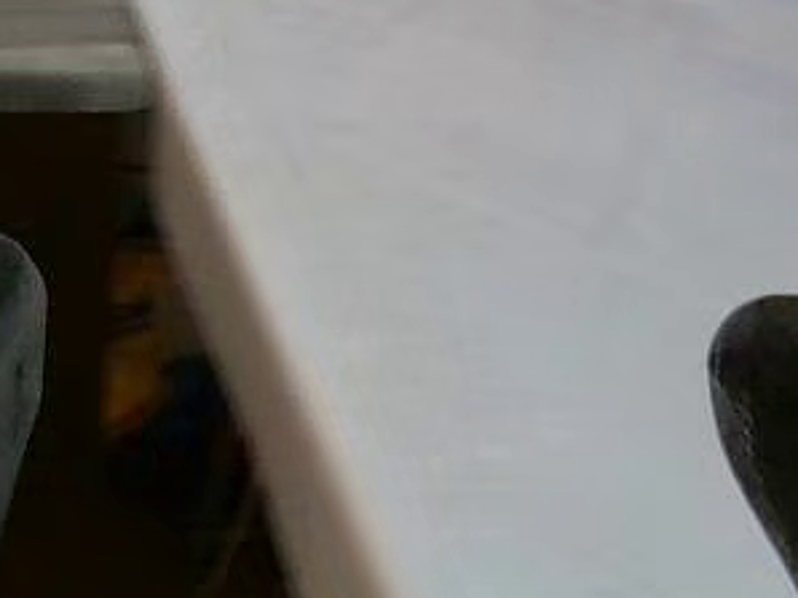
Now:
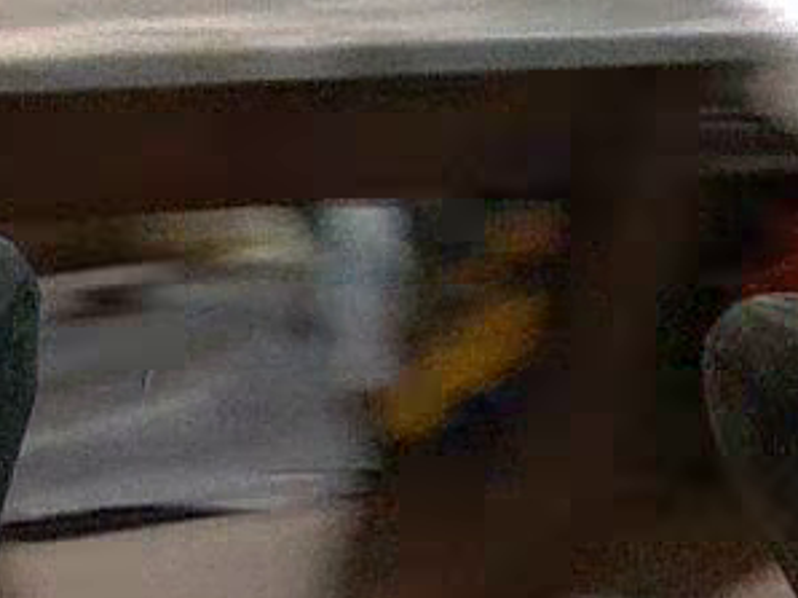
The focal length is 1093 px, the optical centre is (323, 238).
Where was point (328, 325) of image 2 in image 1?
out of view
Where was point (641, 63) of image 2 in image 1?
out of view
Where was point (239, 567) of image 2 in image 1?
out of view
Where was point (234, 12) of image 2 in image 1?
out of view
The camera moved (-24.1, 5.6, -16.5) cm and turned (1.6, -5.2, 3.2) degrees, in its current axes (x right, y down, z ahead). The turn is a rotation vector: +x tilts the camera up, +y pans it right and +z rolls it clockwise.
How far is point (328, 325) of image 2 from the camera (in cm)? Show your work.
Match in image 1: out of view, so can't triangulate
Depth by eye ≈ 105.0 cm
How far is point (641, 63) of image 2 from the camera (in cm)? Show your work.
Match in image 1: out of view, so can't triangulate
Depth by eye ≈ 49.9 cm
